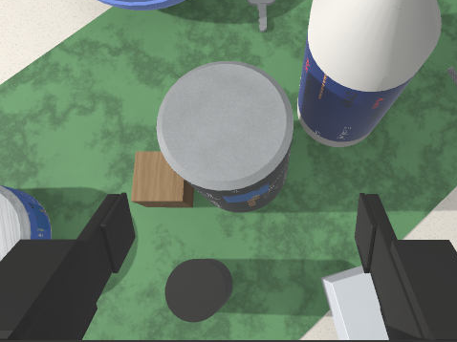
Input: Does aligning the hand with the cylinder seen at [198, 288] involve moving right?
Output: No.
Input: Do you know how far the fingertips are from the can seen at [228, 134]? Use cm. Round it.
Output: Roughly 8cm.
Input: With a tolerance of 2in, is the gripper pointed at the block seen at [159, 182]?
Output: No.
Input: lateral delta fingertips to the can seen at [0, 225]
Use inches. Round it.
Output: Left by 7in.
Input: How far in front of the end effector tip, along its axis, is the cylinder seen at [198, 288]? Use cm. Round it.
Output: Roughly 8cm.
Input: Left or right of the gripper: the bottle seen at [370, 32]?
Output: Right.
